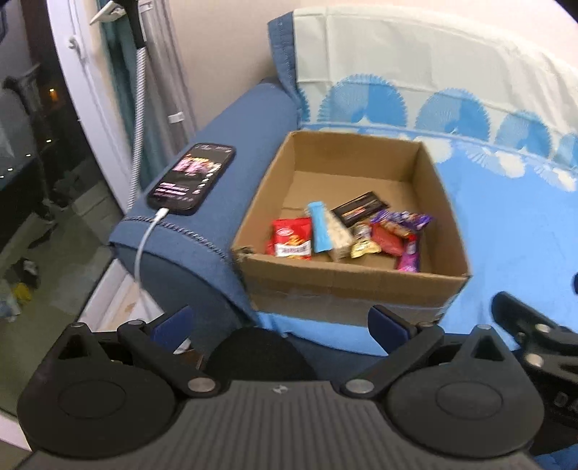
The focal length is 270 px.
| farther from lens, the spot at pixel <217, 18> or the spot at pixel <422, 281> | the spot at pixel <217, 18> |
| the spot at pixel <280, 116> to the spot at pixel <428, 144> dist | 45.4 cm |
| the spot at pixel <247, 302> depth from viewpoint | 35.5 cm |
| distance from the spot at pixel <322, 439> to the spot at pixel <247, 302> | 32.0 cm |
| range to the spot at pixel <322, 439> | 4.2 cm |
| closer: the spot at pixel <280, 116> or the spot at pixel <489, 336> | the spot at pixel <489, 336> |
